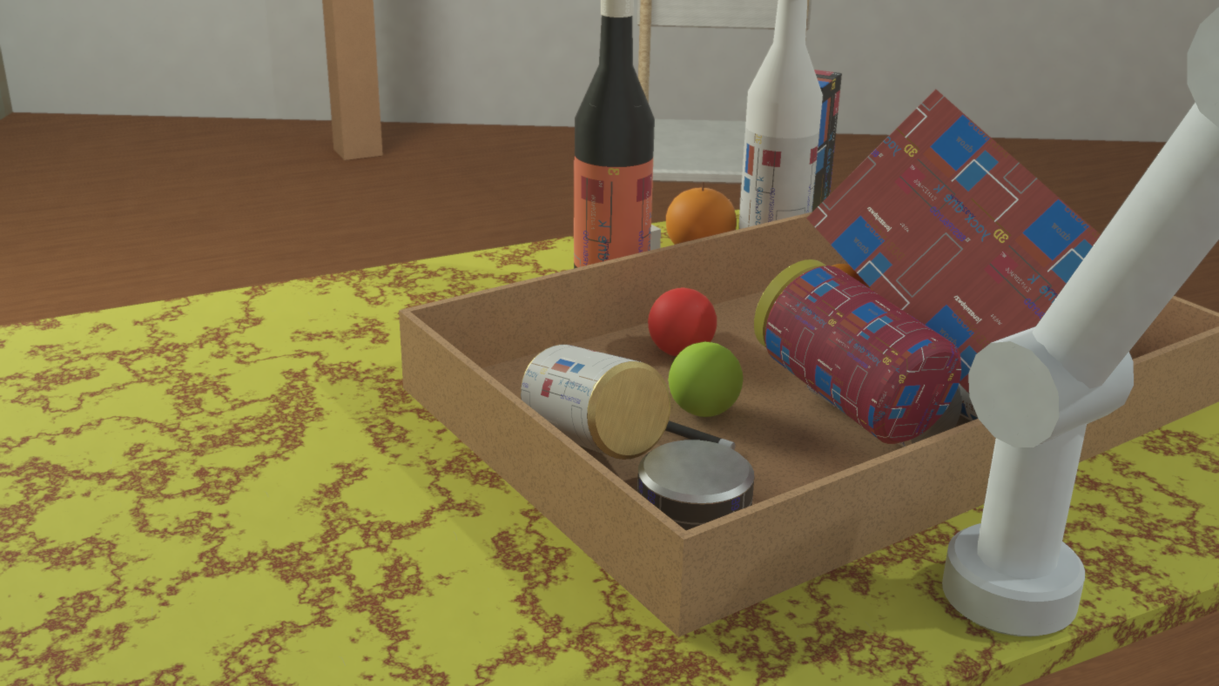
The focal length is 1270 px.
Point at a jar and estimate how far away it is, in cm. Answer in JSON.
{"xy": [858, 350], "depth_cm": 92.6}
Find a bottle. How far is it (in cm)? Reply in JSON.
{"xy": [613, 150], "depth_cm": 118.0}
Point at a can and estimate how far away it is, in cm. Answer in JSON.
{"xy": [598, 400], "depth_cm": 92.3}
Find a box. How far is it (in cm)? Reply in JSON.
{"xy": [954, 230], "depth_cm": 99.8}
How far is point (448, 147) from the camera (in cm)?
450.3
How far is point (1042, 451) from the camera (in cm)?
77.6
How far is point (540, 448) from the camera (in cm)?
91.4
